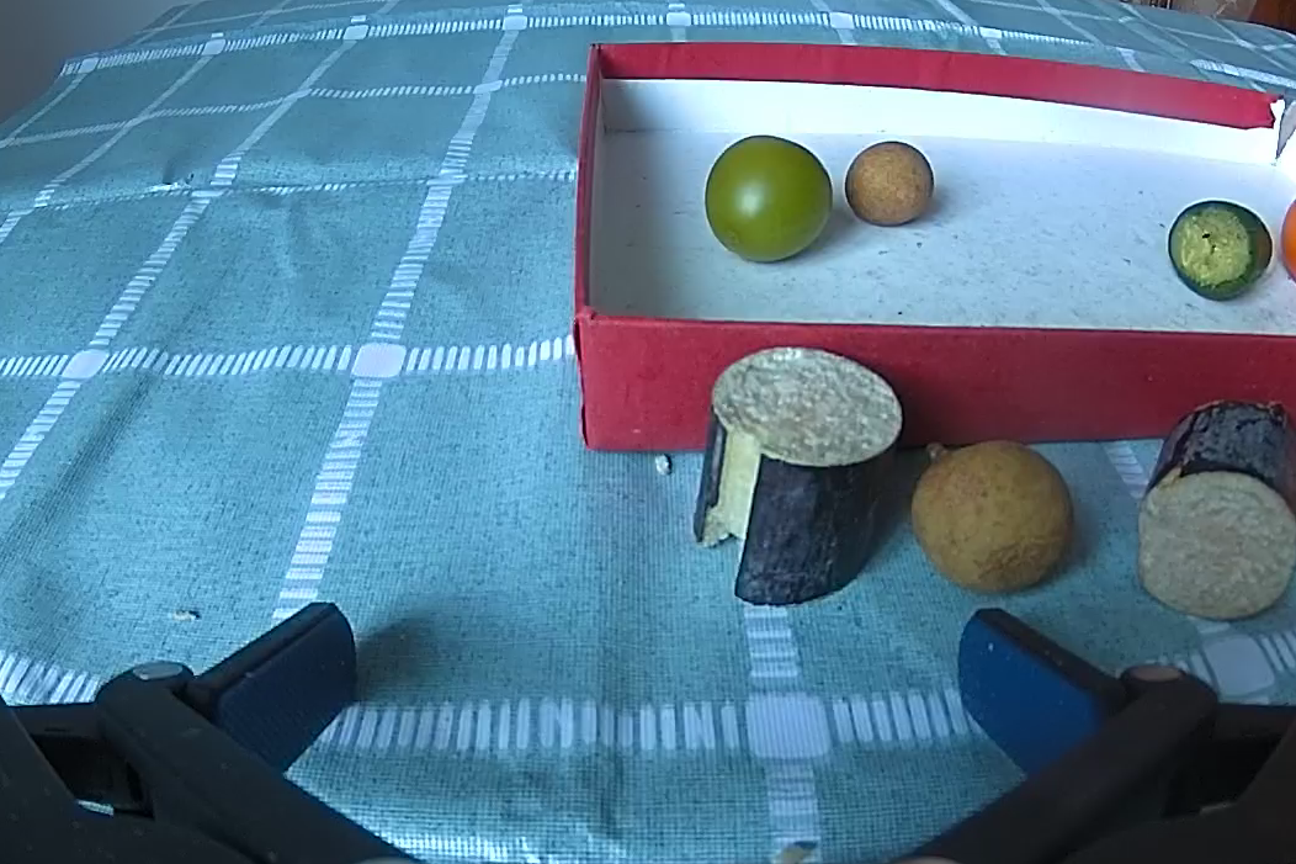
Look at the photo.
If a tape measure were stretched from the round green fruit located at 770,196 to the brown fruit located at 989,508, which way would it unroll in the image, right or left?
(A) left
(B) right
B
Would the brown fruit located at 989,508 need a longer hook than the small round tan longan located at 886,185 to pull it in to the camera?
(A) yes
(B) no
B
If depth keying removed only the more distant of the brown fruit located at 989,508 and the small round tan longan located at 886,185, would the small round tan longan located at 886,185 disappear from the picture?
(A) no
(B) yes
B
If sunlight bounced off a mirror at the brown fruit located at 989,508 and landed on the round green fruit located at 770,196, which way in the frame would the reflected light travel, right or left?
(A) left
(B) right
A
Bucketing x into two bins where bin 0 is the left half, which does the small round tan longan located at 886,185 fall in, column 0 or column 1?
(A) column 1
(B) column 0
A
